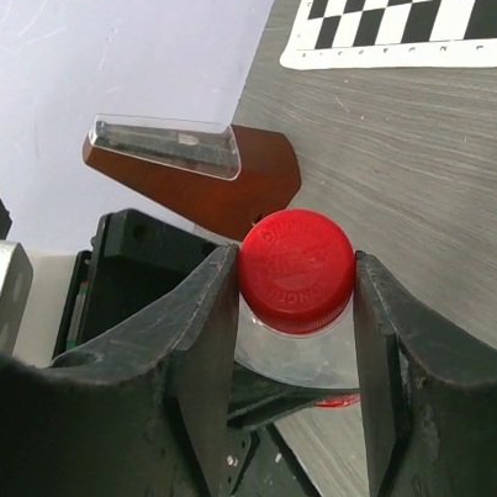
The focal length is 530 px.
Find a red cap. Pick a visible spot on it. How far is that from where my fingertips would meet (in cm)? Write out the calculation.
Where the fingertips would meet: pixel (295, 263), depth ≈ 14.9 cm
Red cap: pixel (297, 253), depth ≈ 13.7 cm
Forward = object depth - fingertip depth = 13.7 - 14.9 = -1.2 cm
Right of the fingertips ≈ 0.1 cm
Down from the fingertips ≈ -0.4 cm
Total distance = √(forward² + right² + down²) = √((-1.2)² + 0.1² + (-0.4)²) = 1.3 cm
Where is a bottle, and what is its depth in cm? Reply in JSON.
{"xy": [294, 348], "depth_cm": 20.9}
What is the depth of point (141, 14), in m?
0.707
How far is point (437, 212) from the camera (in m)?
0.381
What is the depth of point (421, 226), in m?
0.390
